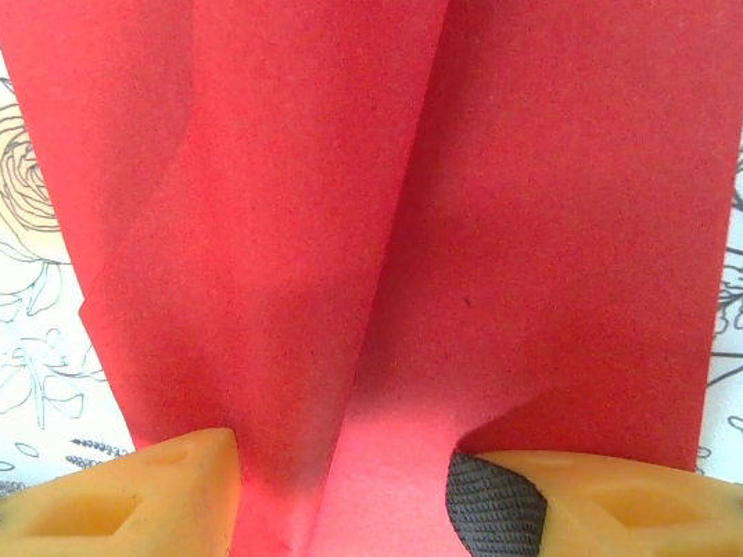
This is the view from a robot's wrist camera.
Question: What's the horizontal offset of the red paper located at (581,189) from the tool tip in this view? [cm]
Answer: Close to 2.3 cm right.

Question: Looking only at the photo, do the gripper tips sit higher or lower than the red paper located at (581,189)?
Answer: In the photo, the gripper tips appear lower than the red paper located at (581,189).

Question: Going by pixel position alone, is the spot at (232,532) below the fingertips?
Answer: Yes.

